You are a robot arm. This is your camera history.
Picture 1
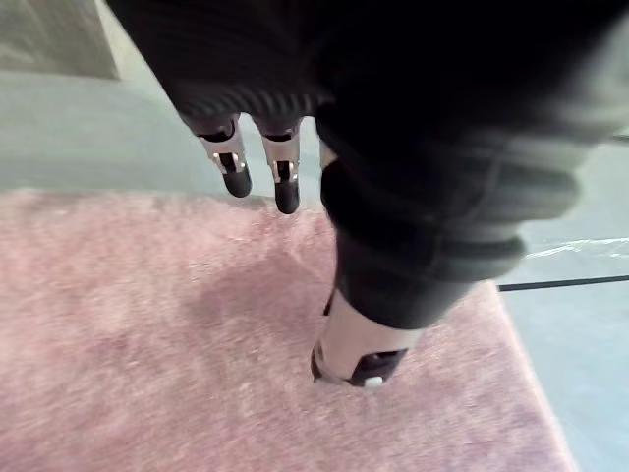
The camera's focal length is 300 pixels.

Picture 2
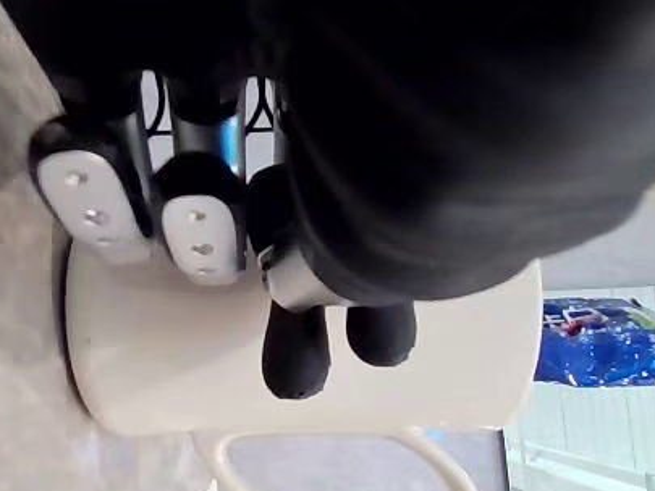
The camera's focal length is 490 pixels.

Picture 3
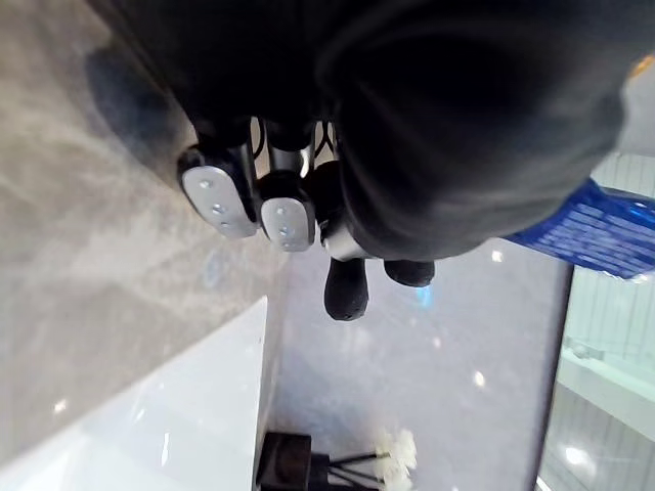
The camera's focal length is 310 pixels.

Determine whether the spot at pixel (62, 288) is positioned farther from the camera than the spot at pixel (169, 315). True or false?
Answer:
False.
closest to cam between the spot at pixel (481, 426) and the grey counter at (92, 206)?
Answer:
The grey counter at (92, 206).
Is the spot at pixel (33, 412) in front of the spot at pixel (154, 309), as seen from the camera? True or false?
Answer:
True.
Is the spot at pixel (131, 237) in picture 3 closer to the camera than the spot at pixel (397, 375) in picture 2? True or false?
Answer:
True.
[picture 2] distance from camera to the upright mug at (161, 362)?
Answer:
Around 15.6 cm.
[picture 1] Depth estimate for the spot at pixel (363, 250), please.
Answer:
Around 6.6 cm.
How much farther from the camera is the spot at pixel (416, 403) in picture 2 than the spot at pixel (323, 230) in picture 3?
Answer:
5.5 cm.
